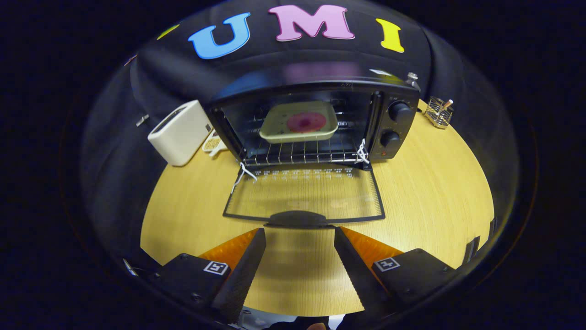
Guess how far the squarish pale-green tray is from the lens. Write "unknown" for anything that's not in the picture.
About 28.1 centimetres
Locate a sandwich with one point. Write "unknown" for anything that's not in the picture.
unknown
What's the depth to the spot at (x=387, y=140)?
About 22.0 centimetres
